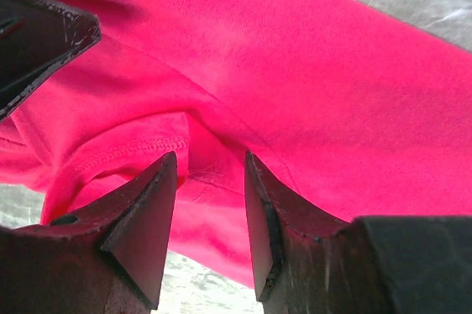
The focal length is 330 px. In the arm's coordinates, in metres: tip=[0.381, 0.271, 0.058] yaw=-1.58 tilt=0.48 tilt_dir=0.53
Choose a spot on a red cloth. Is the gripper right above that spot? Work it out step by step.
Red cloth: at (228, 54)
Spot straight below the gripper: (225, 129)
Gap right in the picture ≈ 0.002 m
Gap up in the picture ≈ 0.041 m
Picture right, in the arm's axes = (cos(yaw), sin(yaw)) = (cos(-1.58), sin(-1.58)) = (-0.009, -1.000)
Picture up, in the arm's axes = (-sin(yaw), cos(yaw)) = (1.000, -0.009)
Move = gap right · picture right + gap up · picture up = 0.002 · (-0.009, -1.000) + 0.041 · (1.000, -0.009) = (0.041, -0.002) m
Target = tip + move = (0.381, 0.271) + (0.041, -0.002) = (0.422, 0.269) m
Length of the move = √(0.041² + (-0.002)²) = 0.041 m
Lined up (within 0.02 m)? 0.041 ≥ 0.02, so no
